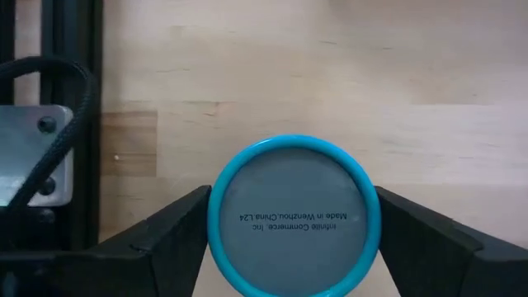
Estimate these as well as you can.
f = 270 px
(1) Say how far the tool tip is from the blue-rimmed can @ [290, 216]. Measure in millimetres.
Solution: 15 mm
